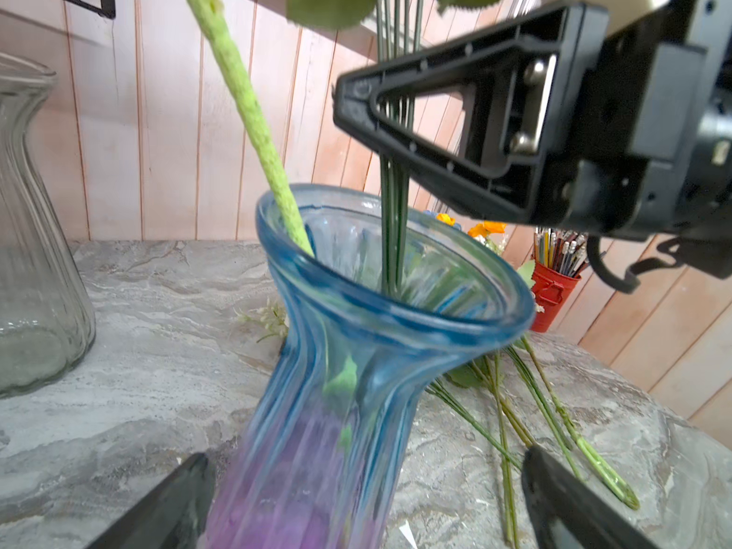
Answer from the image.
the point at x=594, y=229-to-point at x=15, y=513 depth gap: 0.08 meters
the point at x=340, y=312 vs the point at x=71, y=425 nearer camera: the point at x=340, y=312
more remote of the point at x=439, y=184 and the point at x=270, y=303: the point at x=270, y=303
the point at x=76, y=494 depth: 0.20 meters
Distance (the point at x=71, y=425, the point at x=594, y=229): 0.35 meters
d(the point at x=340, y=312, the point at x=76, y=494): 0.25 meters
estimated 3D distance, the point at x=270, y=303 to the point at x=439, y=184: 0.35 meters
